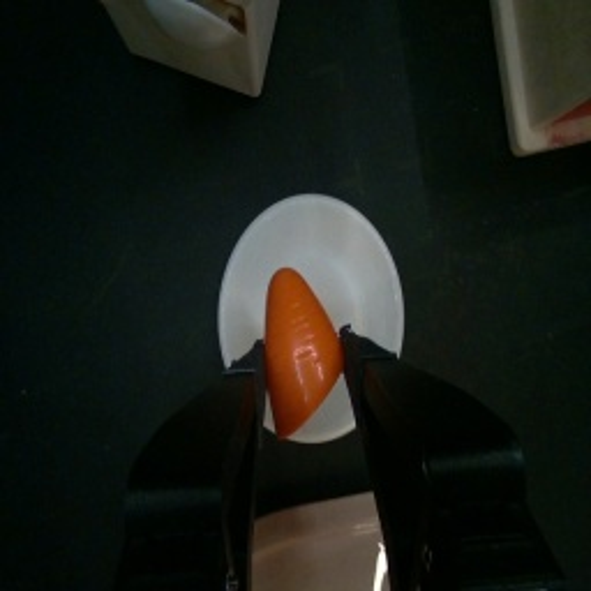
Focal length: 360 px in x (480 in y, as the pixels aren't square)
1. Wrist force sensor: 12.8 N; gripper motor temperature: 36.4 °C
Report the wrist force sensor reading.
12.8 N
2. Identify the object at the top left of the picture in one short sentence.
It is a white, open-topped container with something inside it.
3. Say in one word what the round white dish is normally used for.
Serving
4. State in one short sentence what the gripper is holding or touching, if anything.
The gripper is holding an orange, tapered object with a smooth, shiny surface.
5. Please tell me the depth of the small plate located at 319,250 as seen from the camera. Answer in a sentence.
The camera is 0.241 metres from the small plate located at 319,250.
